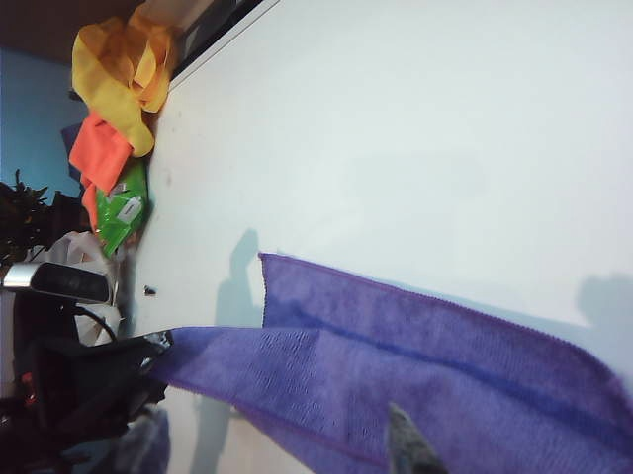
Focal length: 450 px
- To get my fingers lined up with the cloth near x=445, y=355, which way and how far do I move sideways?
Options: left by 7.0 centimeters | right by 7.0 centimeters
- right by 7.0 centimeters
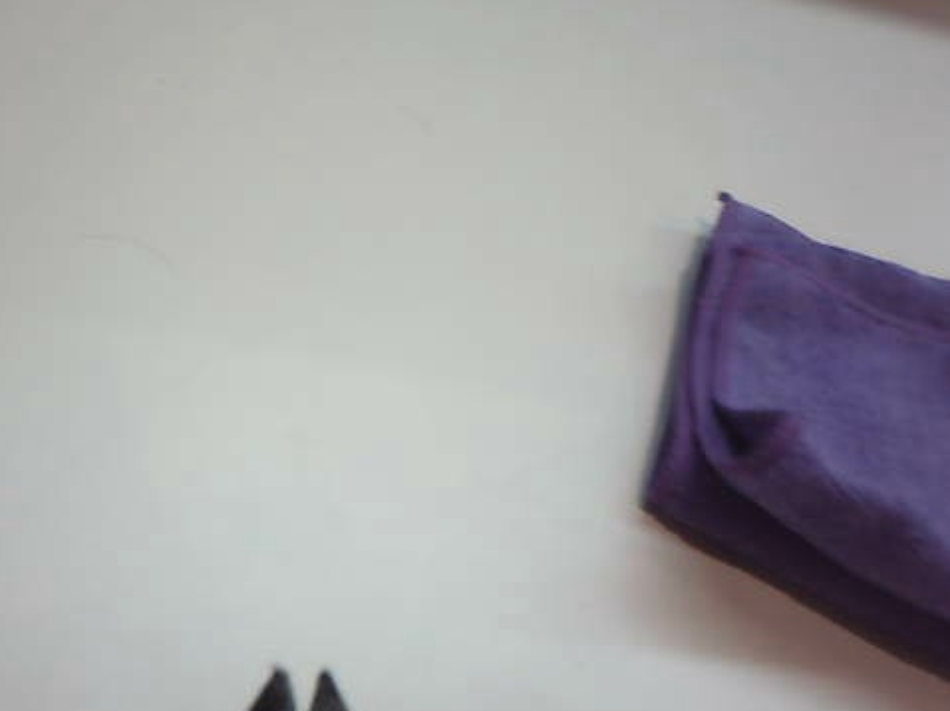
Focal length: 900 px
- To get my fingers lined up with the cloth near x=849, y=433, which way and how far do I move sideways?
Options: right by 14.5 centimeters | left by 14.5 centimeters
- right by 14.5 centimeters
